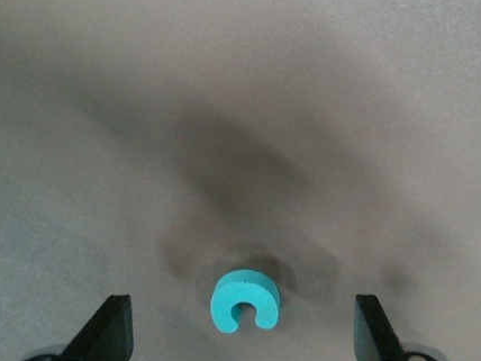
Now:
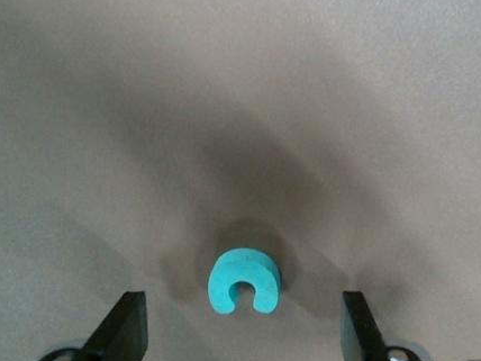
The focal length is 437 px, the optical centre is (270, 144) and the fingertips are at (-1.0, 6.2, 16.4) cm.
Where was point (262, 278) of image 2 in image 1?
[261, 298]
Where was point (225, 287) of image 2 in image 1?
[226, 308]
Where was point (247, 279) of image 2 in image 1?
[247, 300]
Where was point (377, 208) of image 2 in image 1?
[383, 196]
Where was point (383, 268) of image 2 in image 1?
[394, 261]
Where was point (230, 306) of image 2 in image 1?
[233, 325]
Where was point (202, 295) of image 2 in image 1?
[204, 303]
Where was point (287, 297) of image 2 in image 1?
[293, 301]
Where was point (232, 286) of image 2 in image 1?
[233, 307]
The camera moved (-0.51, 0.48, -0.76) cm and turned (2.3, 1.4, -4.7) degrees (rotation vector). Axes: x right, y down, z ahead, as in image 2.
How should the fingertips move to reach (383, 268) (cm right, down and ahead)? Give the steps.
In image 1: (394, 261)
Lens distortion: small
Without the rotation = (394, 261) rotated by (-2.3, -1.4, 4.7) degrees = (373, 289)
Shift in y = 289 - 268 = 21 px
Pixels from centre = 289 - 144 = 145 px
Depth = (focal length * move down - pixels from centre * move ahead) / shift = (437 * 0.48 - 145 * (-0.76)) / 21 = (209.76 - (-110.2)) / 21 = 319.96 / 21 = 15.2 cm
Right of the camera = (x - centre x) * depth / focal length = (383 - 270) * 15.2 / 437 = 3.9 cm
Down from the camera = (y - centre y) * depth / focal length = (268 - 144) * 15.2 / 437 = 4.3 cm
From the fingertips = (right, down, depth) - fingertips = (3.9, 4.3, 15.2) - (-1.0, 6.2, 16.4) = (4.9, -1.9, -1.2) cm
Between the fingers? no
